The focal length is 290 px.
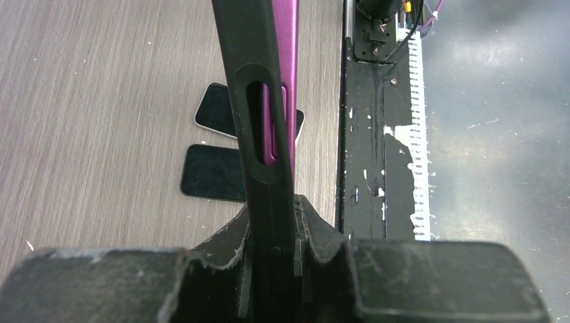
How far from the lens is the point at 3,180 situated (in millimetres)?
363

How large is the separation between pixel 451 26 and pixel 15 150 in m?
0.683

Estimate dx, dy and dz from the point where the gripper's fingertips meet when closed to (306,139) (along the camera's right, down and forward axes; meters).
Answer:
(0.035, -0.051, 0.273)

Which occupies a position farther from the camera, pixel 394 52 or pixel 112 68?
pixel 394 52

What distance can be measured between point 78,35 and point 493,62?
25.86 inches

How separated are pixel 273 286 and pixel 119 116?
1.319 feet

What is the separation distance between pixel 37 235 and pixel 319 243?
0.420m

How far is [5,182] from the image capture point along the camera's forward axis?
14.27 inches

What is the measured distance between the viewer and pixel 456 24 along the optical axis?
1.635 feet

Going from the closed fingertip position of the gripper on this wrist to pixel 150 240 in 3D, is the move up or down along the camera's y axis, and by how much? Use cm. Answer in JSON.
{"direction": "down", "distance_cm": 8.1}

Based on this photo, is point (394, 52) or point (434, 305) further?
point (394, 52)

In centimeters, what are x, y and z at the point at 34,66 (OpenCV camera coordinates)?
(-34.7, -13.2, 39.9)

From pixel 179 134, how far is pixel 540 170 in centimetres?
55.3

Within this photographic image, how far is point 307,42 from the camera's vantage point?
45.9cm

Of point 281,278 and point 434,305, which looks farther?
point 281,278

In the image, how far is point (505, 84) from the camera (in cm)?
48.1

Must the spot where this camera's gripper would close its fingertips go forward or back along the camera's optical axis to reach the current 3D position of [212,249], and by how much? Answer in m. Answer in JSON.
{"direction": "back", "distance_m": 0.072}

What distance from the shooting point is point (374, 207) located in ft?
1.346

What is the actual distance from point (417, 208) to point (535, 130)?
252 millimetres

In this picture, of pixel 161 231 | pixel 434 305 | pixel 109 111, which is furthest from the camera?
pixel 109 111

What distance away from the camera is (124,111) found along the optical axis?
1.312 ft

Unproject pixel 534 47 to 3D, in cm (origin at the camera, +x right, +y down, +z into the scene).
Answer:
(43.8, -20.2, 50.5)

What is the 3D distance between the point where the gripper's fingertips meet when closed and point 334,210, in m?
0.269

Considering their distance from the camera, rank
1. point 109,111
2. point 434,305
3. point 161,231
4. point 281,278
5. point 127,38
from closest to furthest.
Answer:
point 434,305 → point 281,278 → point 161,231 → point 109,111 → point 127,38

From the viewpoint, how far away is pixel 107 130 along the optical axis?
391mm

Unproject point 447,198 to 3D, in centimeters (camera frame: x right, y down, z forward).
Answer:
(23.8, 5.4, 42.4)

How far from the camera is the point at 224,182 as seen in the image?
0.388 meters
